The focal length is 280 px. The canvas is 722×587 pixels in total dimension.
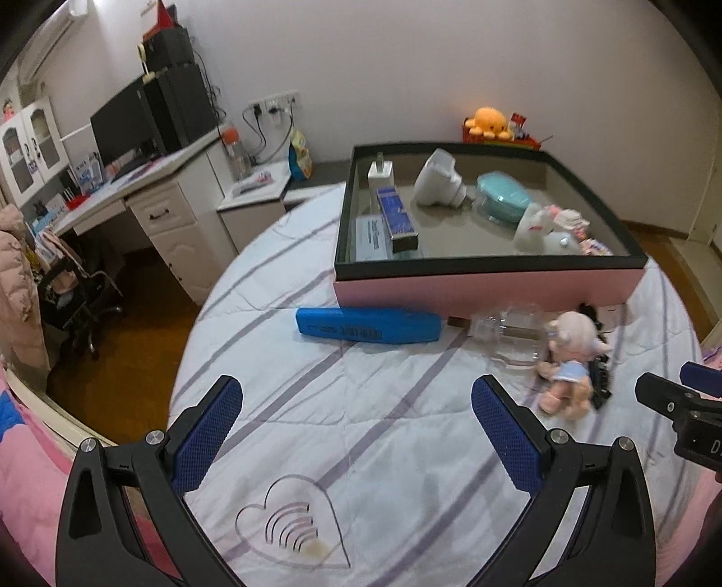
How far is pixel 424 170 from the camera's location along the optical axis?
26.6cm

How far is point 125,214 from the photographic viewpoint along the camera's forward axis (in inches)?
57.66

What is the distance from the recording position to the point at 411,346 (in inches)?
7.49

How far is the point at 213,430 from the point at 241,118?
4.667 ft

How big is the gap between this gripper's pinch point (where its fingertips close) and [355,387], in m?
0.05

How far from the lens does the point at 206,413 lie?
8.0cm

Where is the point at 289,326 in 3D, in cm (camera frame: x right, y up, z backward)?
(-5.1, -2.3, -21.4)

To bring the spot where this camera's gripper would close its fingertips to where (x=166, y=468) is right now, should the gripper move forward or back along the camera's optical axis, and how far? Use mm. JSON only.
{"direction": "back", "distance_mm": 76}

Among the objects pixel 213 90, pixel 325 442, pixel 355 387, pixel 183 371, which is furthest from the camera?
pixel 213 90

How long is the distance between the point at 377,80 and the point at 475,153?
0.98 m

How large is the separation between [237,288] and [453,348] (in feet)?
0.66

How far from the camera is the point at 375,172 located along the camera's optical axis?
0.884 feet

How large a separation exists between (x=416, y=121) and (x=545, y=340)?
125.2 centimetres

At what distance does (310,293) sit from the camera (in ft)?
0.78

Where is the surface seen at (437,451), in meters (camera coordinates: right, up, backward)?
(0.048, -0.090, -0.139)

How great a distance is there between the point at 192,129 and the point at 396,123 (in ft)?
2.98

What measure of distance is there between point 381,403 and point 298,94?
1312 millimetres

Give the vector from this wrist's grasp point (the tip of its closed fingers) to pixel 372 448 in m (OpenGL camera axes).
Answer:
(0.011, -0.054, -0.016)

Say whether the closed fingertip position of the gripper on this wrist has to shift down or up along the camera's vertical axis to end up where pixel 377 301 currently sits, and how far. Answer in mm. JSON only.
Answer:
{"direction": "up", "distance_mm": 32}

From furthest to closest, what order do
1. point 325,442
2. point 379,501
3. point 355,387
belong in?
point 355,387 → point 325,442 → point 379,501

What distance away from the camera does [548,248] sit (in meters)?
0.18

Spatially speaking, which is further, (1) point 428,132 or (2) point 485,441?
(1) point 428,132

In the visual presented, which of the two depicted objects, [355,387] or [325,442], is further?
[355,387]

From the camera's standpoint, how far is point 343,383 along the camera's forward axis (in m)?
0.18

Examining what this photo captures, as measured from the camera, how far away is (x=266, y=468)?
141 millimetres

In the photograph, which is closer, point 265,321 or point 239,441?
point 239,441

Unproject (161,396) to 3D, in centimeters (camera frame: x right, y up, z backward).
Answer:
(-85.1, -43.7, -95.7)
